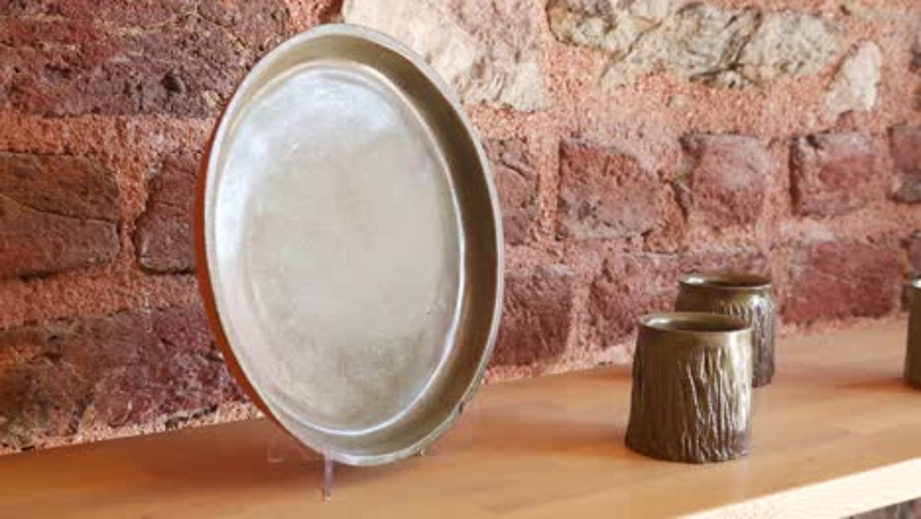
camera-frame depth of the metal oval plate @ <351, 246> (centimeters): 113.6
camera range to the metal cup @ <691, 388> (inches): 44.5
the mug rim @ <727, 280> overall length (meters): 0.068
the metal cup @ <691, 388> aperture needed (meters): 0.096
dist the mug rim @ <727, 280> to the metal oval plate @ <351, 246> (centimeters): 34.0
